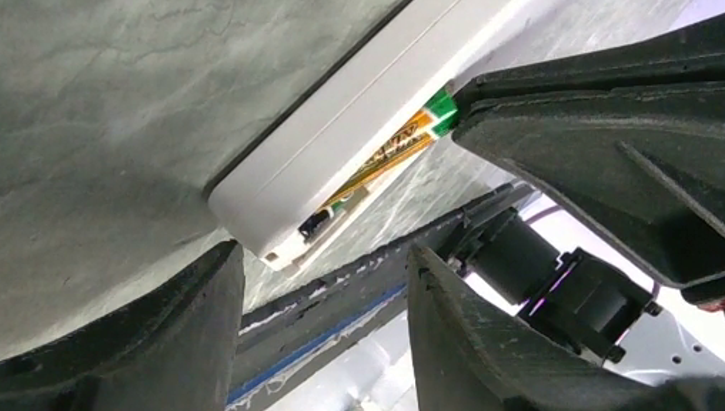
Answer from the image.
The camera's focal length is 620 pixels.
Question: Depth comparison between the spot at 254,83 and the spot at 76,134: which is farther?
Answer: the spot at 254,83

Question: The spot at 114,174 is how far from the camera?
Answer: 11.0 cm

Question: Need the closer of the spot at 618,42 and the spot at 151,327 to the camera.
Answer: the spot at 151,327

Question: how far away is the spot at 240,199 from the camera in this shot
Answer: 13.4 cm

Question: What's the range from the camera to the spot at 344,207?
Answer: 15.6 cm

